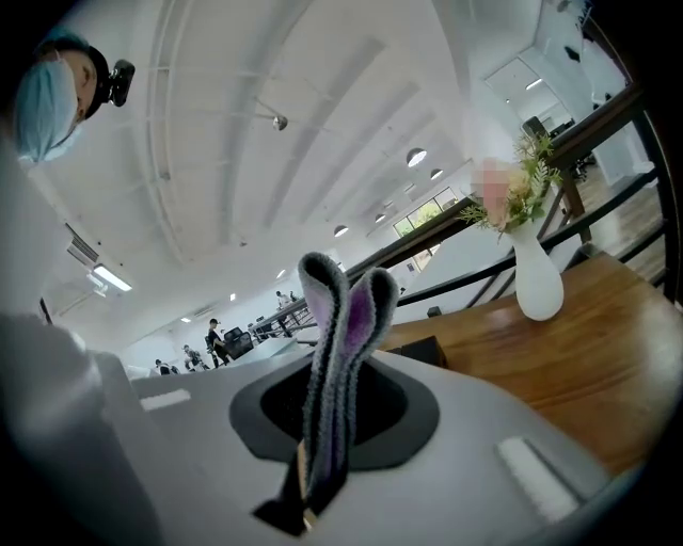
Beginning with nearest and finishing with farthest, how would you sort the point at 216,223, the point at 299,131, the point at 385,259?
the point at 385,259 < the point at 299,131 < the point at 216,223

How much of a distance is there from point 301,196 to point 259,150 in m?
2.324

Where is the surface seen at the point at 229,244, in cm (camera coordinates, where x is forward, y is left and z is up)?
(533.0, 406.8, 97.8)

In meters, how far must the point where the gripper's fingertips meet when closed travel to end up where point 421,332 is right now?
0.646

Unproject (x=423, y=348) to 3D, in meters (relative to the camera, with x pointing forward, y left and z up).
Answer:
(0.349, -0.204, -0.189)

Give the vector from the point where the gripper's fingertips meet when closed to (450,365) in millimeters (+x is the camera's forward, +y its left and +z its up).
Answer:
(240, -304, -199)

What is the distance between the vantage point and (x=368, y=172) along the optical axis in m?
5.054

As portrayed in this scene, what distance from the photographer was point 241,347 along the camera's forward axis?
3.007 meters

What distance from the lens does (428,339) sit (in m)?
0.359

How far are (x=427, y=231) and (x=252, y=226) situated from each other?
234.31 inches

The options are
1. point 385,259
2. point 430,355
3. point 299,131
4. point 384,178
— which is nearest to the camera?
point 430,355

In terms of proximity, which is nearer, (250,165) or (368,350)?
(368,350)

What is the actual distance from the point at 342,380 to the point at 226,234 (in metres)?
6.141

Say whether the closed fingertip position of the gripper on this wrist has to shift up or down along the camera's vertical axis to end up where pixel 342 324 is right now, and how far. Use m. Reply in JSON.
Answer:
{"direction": "up", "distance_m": 0.024}

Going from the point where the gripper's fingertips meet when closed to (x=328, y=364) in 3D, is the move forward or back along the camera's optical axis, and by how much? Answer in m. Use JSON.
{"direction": "back", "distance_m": 0.030}

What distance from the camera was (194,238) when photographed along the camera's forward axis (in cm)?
392.9

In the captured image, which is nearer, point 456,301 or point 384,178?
point 456,301

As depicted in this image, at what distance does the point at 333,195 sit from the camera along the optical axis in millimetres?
5705

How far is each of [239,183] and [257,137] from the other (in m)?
1.298

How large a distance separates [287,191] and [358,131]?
2.662m

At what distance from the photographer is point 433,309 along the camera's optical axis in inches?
77.71

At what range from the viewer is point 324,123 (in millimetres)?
2957

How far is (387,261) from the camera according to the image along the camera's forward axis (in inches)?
26.66

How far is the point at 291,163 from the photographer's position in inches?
145.92

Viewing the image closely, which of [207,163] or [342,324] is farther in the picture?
[207,163]

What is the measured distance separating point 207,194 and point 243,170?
106.0cm

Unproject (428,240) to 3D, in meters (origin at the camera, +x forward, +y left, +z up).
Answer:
(0.535, -0.319, 0.110)
